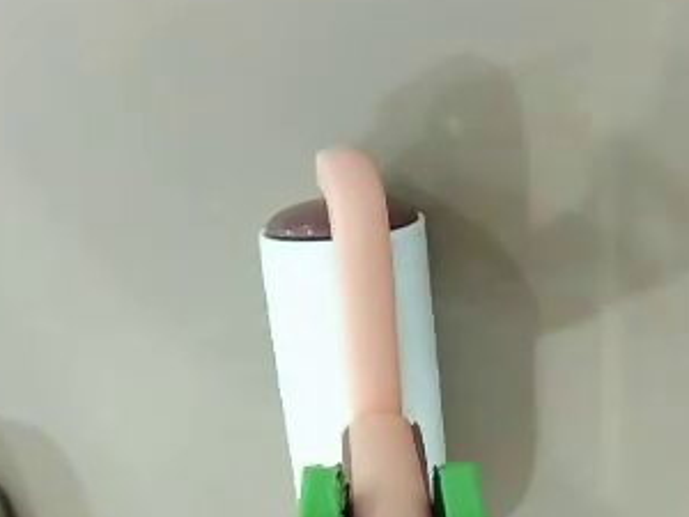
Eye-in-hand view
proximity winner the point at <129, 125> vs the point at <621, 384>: the point at <621, 384>
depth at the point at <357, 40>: 23.4 cm
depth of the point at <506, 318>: 22.8 cm
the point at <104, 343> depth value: 33.6 cm
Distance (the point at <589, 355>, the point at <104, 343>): 20.4 cm
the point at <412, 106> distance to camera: 22.9 cm
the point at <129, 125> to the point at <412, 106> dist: 11.8 cm
